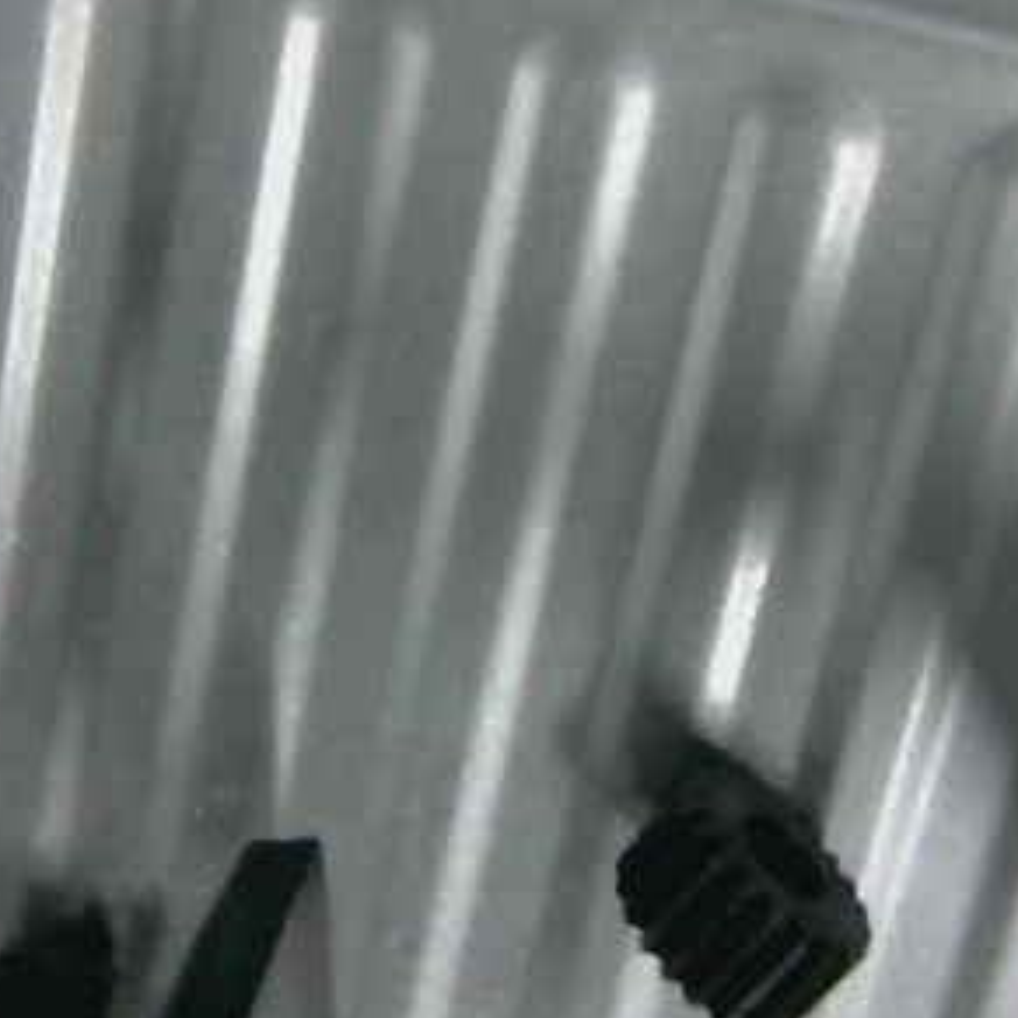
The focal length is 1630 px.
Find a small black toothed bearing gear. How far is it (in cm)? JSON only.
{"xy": [736, 897], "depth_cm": 13.9}
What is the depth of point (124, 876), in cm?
16.2
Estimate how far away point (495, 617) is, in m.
0.155
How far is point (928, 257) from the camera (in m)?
0.146
